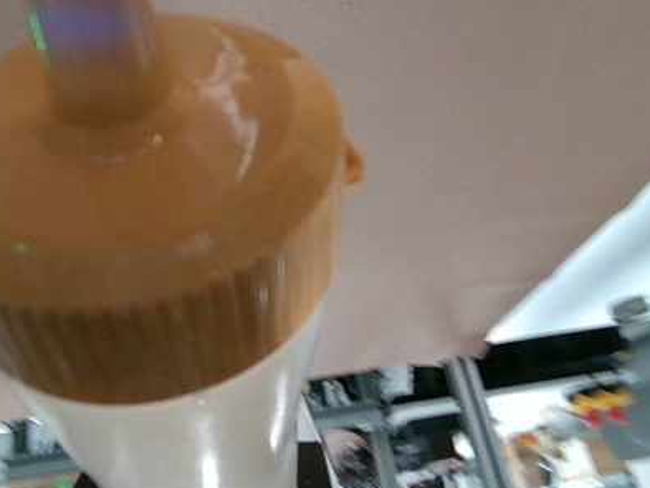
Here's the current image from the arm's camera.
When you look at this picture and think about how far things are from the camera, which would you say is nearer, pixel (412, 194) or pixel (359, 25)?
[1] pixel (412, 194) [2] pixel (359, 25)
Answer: 2
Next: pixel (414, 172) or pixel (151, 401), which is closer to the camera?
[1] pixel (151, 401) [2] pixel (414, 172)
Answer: 1
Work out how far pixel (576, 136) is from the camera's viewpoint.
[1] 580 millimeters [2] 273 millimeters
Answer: 1
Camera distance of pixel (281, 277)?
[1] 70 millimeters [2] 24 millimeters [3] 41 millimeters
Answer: 1
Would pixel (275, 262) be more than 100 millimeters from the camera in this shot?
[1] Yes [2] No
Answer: 2
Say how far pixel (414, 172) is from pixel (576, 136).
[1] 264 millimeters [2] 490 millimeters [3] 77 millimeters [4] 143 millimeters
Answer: 4
